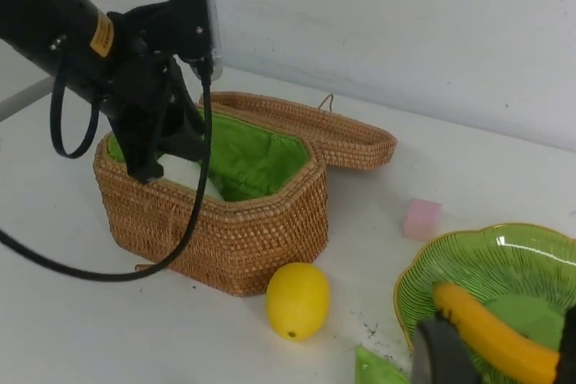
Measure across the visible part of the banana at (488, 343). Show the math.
Real size ≈ 3.7 cm
Opposite edges: (480, 356), (503, 322)
Apparent size = √((503 − 480)² + (356 − 322)²) = 41 px
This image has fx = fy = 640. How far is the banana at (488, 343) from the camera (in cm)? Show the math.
Distance = focal length × real size ÷ apparent size = 640 × 3.7 ÷ 41 = 57.8 cm
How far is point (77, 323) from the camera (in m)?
0.718
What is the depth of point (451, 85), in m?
0.937
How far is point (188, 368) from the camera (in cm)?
65.1
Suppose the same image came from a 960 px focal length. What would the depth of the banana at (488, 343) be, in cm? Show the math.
Distance = focal length × real size ÷ apparent size = 960 × 3.7 ÷ 41 = 86.6 cm
